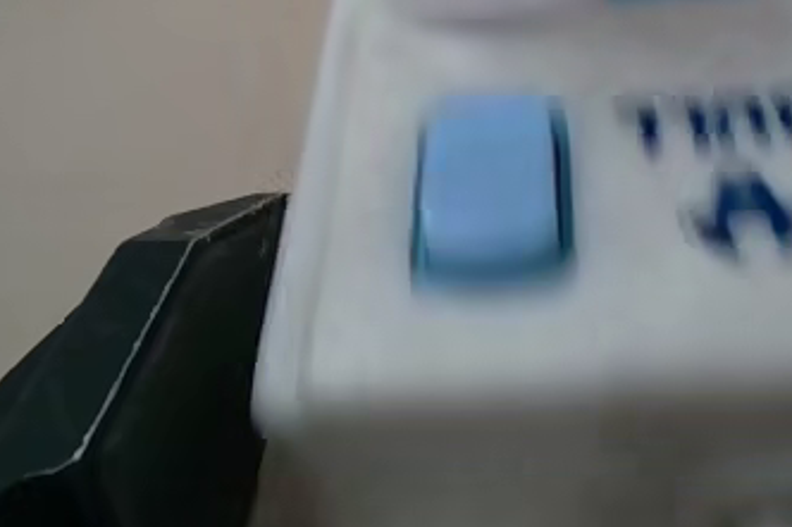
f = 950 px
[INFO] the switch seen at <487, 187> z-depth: 0.08 metres.
